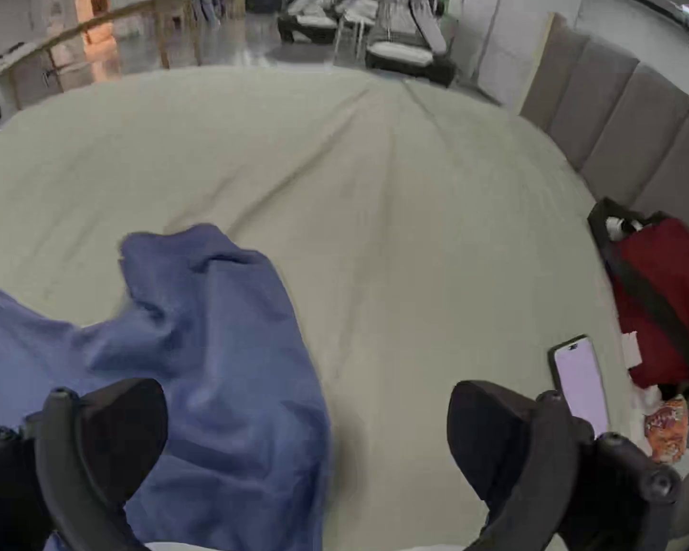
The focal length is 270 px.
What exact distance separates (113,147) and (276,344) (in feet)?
1.269

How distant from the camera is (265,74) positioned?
48.5 centimetres

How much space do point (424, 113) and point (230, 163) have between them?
0.393 meters

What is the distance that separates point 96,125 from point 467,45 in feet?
11.098

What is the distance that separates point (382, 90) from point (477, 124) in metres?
0.221

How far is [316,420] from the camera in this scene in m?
0.157

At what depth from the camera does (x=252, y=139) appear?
31.5cm

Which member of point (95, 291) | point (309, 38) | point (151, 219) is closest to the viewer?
point (95, 291)

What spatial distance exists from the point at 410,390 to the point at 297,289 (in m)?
0.114

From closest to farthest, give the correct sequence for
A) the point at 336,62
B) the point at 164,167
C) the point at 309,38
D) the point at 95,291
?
the point at 95,291, the point at 164,167, the point at 336,62, the point at 309,38

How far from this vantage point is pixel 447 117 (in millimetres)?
471

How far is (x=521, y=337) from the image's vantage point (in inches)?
8.77

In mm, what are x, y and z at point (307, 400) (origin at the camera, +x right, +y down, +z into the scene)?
(-22, 81, 163)

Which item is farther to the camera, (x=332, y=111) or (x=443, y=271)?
(x=332, y=111)

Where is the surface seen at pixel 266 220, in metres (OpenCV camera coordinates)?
(-0.072, -0.051, 0.241)

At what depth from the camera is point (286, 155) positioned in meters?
0.303

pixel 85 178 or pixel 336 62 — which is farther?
pixel 336 62

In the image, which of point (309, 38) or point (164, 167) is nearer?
point (164, 167)

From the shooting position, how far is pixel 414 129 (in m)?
0.403

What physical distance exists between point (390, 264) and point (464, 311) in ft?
0.260

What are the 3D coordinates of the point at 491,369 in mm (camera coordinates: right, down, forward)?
(125, 79, 201)

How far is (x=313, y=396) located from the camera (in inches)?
6.53

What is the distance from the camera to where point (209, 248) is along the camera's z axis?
0.209 metres
